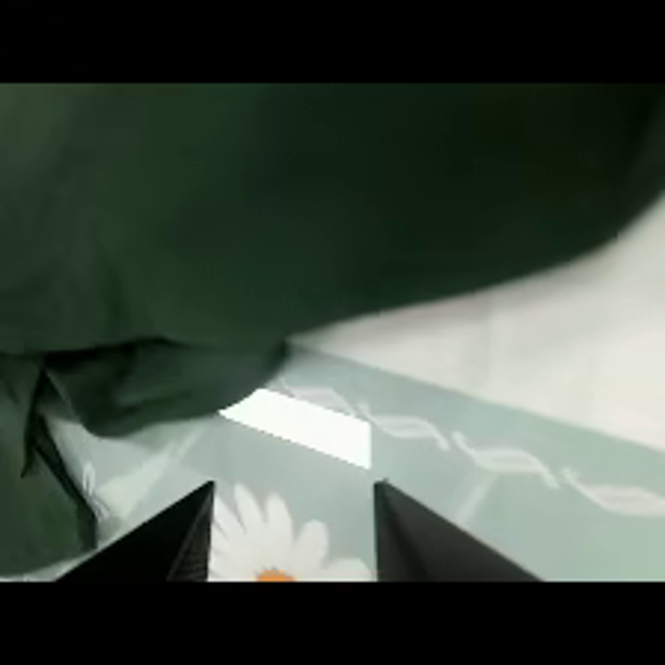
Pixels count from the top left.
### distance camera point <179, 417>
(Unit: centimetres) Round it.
30

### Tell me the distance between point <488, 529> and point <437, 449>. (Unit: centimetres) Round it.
3

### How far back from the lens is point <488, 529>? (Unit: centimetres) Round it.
23

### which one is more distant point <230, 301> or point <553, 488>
point <230, 301>

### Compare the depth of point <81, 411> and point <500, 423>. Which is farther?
point <81, 411>

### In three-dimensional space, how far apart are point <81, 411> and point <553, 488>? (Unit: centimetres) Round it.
21

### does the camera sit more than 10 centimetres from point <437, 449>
Yes.

